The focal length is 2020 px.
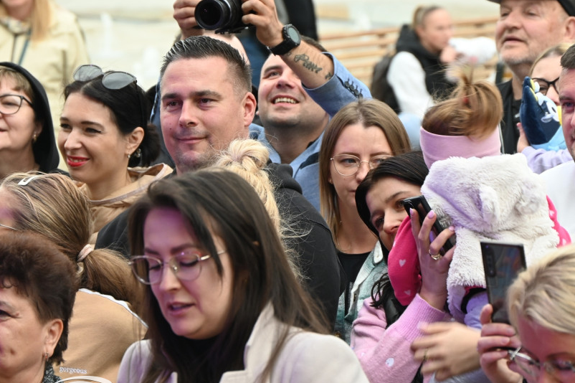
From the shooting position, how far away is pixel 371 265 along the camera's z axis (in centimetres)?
794

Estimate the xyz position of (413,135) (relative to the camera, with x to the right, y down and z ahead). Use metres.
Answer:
(0.76, -0.34, 12.12)

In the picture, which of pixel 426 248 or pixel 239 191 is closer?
pixel 239 191

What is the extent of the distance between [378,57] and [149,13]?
1399 centimetres

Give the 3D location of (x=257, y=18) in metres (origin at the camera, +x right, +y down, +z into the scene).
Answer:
(-0.13, -0.75, 8.77)

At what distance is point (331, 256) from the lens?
733cm

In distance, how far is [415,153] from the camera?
8.08m

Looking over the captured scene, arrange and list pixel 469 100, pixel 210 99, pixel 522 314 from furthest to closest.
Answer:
pixel 210 99
pixel 469 100
pixel 522 314

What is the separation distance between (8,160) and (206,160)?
2335mm

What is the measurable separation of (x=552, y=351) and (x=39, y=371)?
226cm

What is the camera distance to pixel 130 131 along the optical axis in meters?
10.1

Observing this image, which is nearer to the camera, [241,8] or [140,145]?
[241,8]

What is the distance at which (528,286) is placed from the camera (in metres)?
5.05

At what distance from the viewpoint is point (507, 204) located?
6.11 m

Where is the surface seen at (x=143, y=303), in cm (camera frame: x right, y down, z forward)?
(-42, 33, 586)

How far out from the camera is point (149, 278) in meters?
5.50

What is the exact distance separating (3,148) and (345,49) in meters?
15.2

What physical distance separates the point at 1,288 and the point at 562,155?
11.6 ft

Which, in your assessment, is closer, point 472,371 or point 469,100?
point 472,371

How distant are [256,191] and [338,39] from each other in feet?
64.5

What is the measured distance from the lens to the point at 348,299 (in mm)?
7945

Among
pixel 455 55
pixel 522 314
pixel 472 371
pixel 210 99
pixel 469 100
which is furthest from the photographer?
pixel 455 55

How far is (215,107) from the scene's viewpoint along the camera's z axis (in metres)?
8.77
